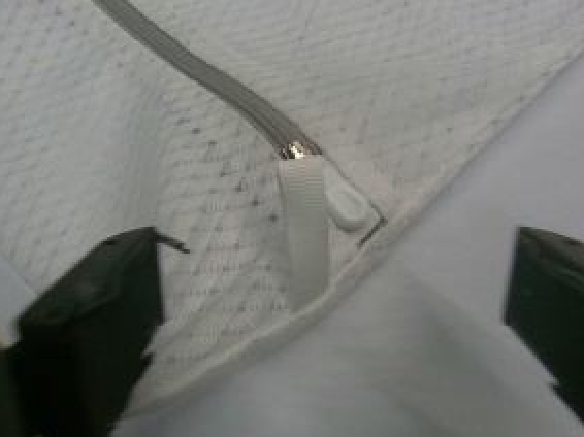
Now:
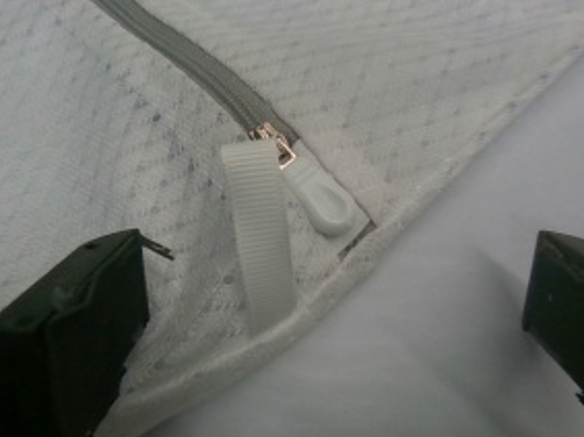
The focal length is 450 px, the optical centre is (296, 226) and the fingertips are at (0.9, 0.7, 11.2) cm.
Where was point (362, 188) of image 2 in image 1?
[374, 192]
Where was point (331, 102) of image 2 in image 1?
[347, 123]
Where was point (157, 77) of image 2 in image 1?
[199, 104]
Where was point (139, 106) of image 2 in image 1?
[187, 132]
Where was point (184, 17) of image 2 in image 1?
[223, 58]
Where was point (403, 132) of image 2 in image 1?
[406, 146]
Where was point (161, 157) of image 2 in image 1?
[205, 170]
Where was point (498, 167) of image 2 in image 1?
[485, 172]
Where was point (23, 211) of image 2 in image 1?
[82, 208]
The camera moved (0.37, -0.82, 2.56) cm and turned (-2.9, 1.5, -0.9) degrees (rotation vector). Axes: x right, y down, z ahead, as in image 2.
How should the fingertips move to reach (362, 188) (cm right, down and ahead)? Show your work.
Same point in image 1: (374, 192)
Lens distortion: small
With the camera's turn undone = (374, 192) rotated by (2.9, -1.5, 0.9) degrees = (363, 170)
Disparity in y = 170 − 188 = -18 px
Pixels from centre = 170 − 226 = -56 px
Depth = (focal length × move down − pixels from centre × move ahead) ÷ disparity = (450 × (-0.82) − (-56) × 2.56) ÷ (-18) = (-369 − (-143.36)) ÷ (-18) = -225.64 ÷ (-18) = 12.5 cm
Right of the camera = (x − centre x) × depth ÷ focal length = (362 − 296) × 12.5 ÷ 450 = 1.8 cm
Down from the camera = (y − centre y) × depth ÷ focal length = (188 − 226) × 12.5 ÷ 450 = -1.1 cm
Offset = (right, down, depth) − fingertips = (1.8, -1.1, 12.5) − (0.9, 0.7, 11.2) = (0.9, -1.8, 1.3) cm
Would closing now pinch that exact spot? no
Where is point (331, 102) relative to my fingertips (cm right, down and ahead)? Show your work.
Same point in image 1: (347, 123)
Lens distortion: small
With the camera's turn undone = (347, 123) rotated by (2.9, -1.5, 0.9) degrees = (337, 100)
Disparity in x = 337 − 331 = 6 px, too small to triangulate
Depth ≈ 12.6 cm
Right of the camera = (x − centre x) × depth ÷ focal length = (331 − 296) × 12.6 ÷ 450 = 1.0 cm
Down from the camera = (y − centre y) × depth ÷ focal length = (102 − 226) × 12.6 ÷ 450 = -3.5 cm
Offset = (right, down, depth) − fingertips = (1.0, -3.5, 12.6) − (0.9, 0.7, 11.2) = (0.1, -4.2, 1.4) cm
Would closing now pinch that exact spot? no
